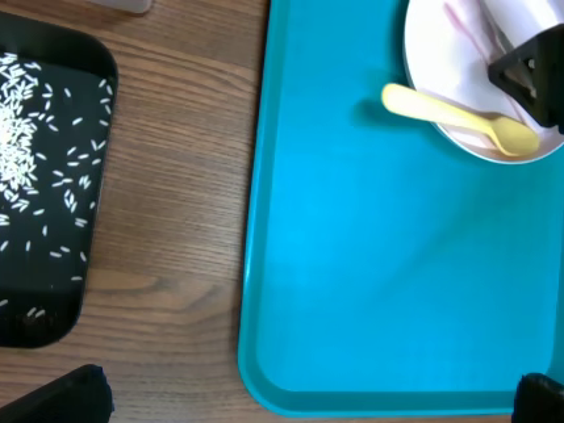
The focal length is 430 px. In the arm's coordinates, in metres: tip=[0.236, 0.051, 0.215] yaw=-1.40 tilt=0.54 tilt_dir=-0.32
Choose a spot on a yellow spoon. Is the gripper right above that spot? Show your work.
Yellow spoon: at (406, 103)
Going straight down, the gripper lands at: (228, 286)
Error right in the image ≈ 0.121 m
Error up in the image ≈ 0.133 m
Image right, in the arm's axes = (cos(yaw), sin(yaw)) = (cos(-1.40), sin(-1.40)) = (0.170, -0.985)
Image up, in the arm's axes = (-sin(yaw), cos(yaw)) = (0.985, 0.170)
Move = error right * image right + error up * image up = 0.121 * (0.170, -0.985) + 0.133 * (0.985, 0.170) = (0.152, -0.097) m
New position = tip + move = (0.236, 0.051) + (0.152, -0.097) = (0.388, -0.046) m
Distance to move = sqrt(0.152^2 + (-0.097)^2) = 0.180 m
Lined up (within 0.02 m)? 0.180 >= 0.02, so no
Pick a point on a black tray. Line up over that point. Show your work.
Black tray: at (26, 277)
Going straight down, the gripper lands at: (228, 286)
Error right in the image ≈ -0.130 m
Error up in the image ≈ 0.008 m
Image right, in the arm's axes = (cos(yaw), sin(yaw)) = (cos(-1.40), sin(-1.40)) = (0.170, -0.985)
Image up, in the arm's axes = (-sin(yaw), cos(yaw)) = (0.985, 0.170)
Move = error right * image right + error up * image up = -0.130 * (0.170, -0.985) + 0.008 * (0.985, 0.170) = (-0.014, 0.129) m
New position = tip + move = (0.236, 0.051) + (-0.014, 0.129) = (0.222, 0.180) m
Distance to move = sqrt((-0.014)^2 + 0.129^2) = 0.130 m
Lined up already (within 0.02 m)? 0.130 >= 0.02, so no
